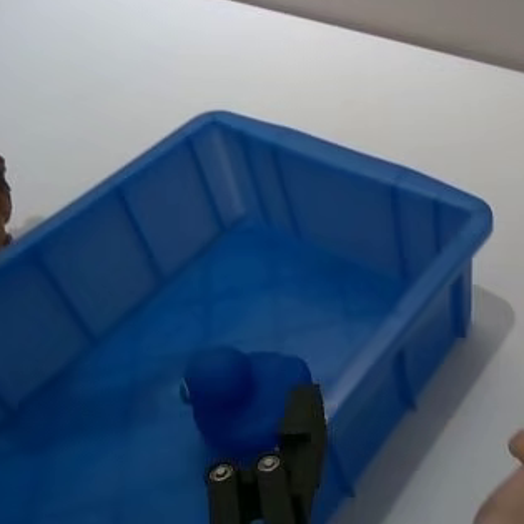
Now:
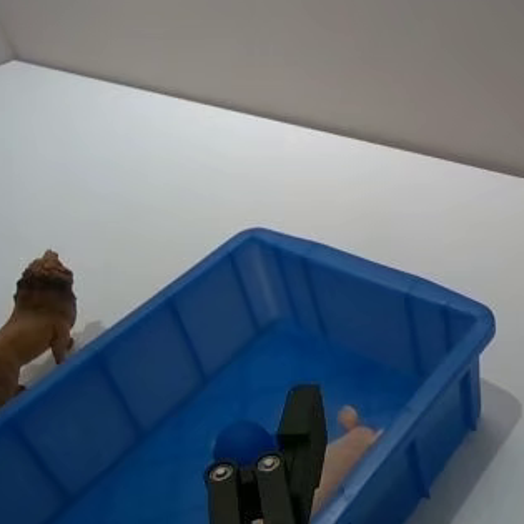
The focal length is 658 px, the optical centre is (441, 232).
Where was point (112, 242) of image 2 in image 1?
[54, 130]
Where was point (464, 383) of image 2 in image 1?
[456, 287]
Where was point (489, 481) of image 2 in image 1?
[481, 392]
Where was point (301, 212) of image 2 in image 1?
[269, 101]
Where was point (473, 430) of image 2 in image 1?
[463, 337]
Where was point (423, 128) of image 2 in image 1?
[404, 12]
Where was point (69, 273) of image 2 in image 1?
out of view
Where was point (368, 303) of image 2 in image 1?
[347, 197]
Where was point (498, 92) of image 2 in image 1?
out of view
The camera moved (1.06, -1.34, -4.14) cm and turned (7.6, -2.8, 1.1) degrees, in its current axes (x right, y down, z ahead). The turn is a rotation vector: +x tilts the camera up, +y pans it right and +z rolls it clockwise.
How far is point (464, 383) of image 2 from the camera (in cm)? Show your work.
In image 1: (456, 287)
Lens distortion: small
Corrected for the turn = (456, 287) rotated by (-7.6, 2.8, -1.1) degrees = (491, 376)
Disparity in x = 491 - 464 = 27 px
Pixels from centre = 491 - 441 = 50 px
Depth = (focal length * move right - pixels from centre * move ahead) / disparity = (658 * 1.06 - 50 * (-4.14)) / 27 = (697.48 - (-207)) / 27 = 904.48 / 27 = 33.5 cm
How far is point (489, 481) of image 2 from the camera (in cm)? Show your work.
In image 1: (481, 392)
Lens distortion: small
Corrected for the turn = (481, 392) rotated by (-7.6, 2.8, -1.1) degrees = (520, 488)
Disparity in x = 520 - 489 = 31 px
Pixels from centre = 520 - 441 = 79 px
Depth = (focal length * move right - pixels from centre * move ahead) / disparity = (658 * 1.06 - 79 * (-4.14)) / 31 = (697.48 - (-327.06)) / 31 = 1024.54 / 31 = 33.0 cm
